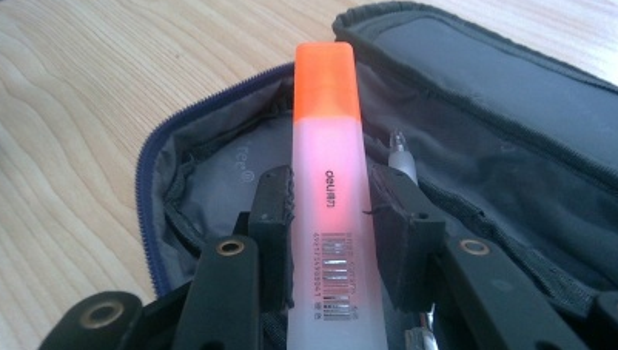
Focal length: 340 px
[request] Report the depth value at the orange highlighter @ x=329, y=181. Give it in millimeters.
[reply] 95
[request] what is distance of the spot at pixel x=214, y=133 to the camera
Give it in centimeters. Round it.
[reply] 17
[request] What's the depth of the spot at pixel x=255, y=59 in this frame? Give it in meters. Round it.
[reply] 0.23
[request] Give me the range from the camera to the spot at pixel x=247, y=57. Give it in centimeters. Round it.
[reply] 23
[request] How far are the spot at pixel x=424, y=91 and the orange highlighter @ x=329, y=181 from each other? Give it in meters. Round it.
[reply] 0.09
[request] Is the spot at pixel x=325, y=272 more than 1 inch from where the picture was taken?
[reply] Yes
